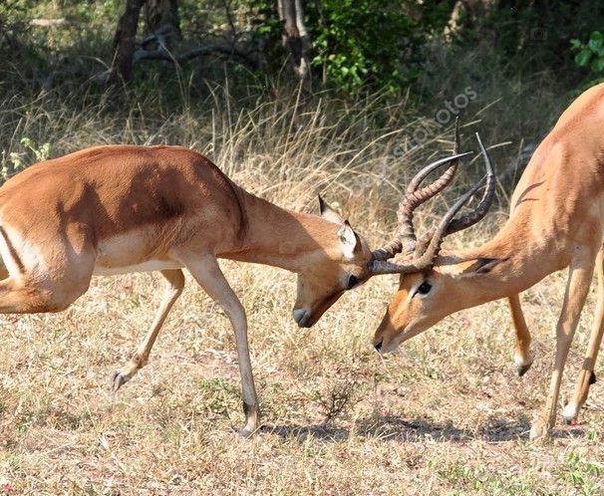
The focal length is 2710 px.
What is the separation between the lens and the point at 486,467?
11.1m

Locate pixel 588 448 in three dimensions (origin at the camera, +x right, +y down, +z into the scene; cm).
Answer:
(122, 86, 1159)

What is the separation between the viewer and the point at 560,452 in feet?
37.5

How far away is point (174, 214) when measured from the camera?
11.4m

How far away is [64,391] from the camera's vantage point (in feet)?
39.5

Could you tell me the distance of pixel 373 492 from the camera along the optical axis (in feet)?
34.2

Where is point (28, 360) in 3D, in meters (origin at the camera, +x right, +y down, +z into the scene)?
(-1.28, 0.52, 12.74)

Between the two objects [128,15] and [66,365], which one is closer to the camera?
[66,365]

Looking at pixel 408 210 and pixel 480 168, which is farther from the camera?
pixel 480 168

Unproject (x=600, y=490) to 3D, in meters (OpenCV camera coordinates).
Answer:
(1.15, 0.94, 10.48)

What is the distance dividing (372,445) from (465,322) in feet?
11.2

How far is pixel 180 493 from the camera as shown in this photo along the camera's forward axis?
33.3ft

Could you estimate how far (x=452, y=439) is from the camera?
11.8m

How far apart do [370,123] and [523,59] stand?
16.9ft

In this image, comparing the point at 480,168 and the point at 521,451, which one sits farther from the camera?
the point at 480,168

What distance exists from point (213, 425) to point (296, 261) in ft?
2.73

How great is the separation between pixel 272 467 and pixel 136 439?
0.66 metres

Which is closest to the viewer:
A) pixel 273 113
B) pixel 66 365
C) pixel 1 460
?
pixel 1 460

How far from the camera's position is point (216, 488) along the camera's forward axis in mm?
10326

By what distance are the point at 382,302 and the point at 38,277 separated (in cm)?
410

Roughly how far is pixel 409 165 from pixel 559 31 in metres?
6.86

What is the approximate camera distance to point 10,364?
12.5 meters

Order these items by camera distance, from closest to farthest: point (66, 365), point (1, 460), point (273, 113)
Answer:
point (1, 460) → point (66, 365) → point (273, 113)
